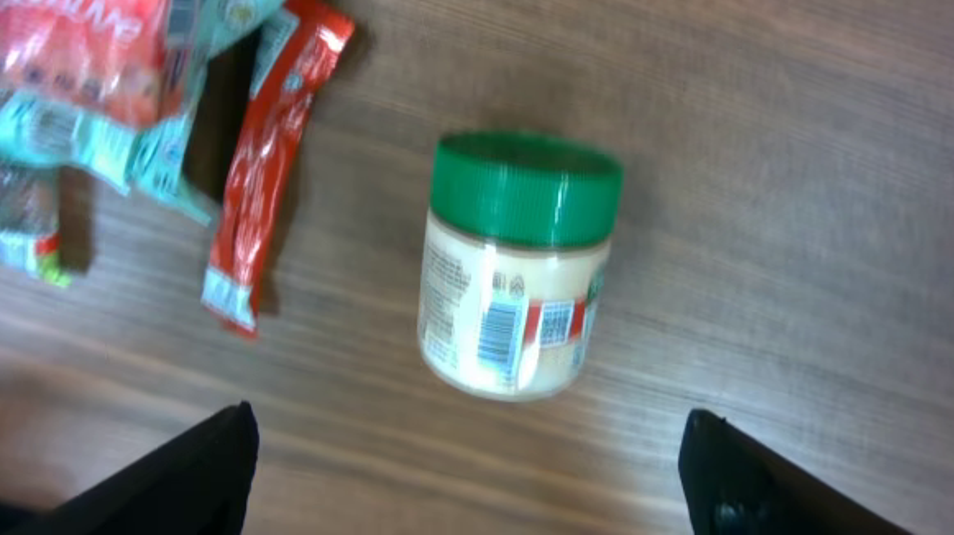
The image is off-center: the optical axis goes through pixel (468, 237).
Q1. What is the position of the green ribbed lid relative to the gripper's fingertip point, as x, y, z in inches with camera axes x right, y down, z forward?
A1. [0.7, -2.0, 2.5]

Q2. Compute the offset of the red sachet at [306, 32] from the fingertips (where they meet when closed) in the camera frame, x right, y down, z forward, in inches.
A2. [-2.3, -4.4, 4.0]

